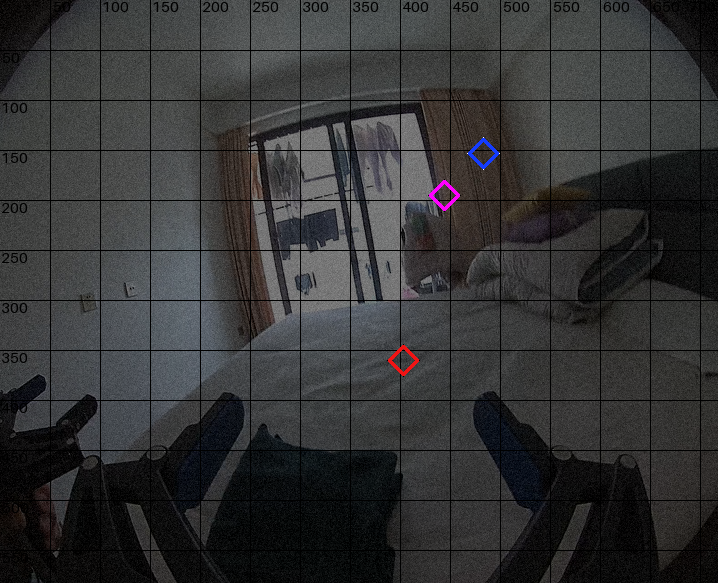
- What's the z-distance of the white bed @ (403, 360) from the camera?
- 75 cm
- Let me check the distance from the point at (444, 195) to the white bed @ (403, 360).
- 238 cm
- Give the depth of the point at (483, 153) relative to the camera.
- 246 cm
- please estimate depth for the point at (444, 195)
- 266 cm
